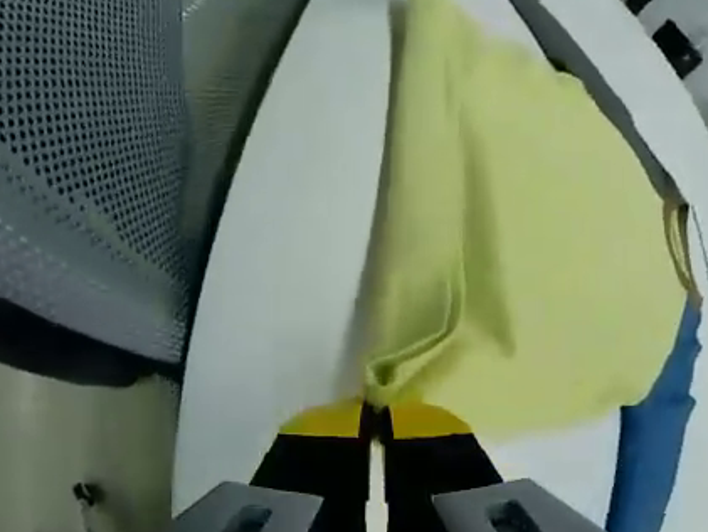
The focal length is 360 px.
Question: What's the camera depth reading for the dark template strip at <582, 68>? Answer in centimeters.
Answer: 33.7 cm

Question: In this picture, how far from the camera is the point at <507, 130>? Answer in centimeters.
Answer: 23.1 cm

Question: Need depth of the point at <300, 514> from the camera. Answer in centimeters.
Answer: 5.4 cm

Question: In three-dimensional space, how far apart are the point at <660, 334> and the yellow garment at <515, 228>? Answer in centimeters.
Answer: 18.7 cm

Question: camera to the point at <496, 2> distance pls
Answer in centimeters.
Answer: 33.2 cm

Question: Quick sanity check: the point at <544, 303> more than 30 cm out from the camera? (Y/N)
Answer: N

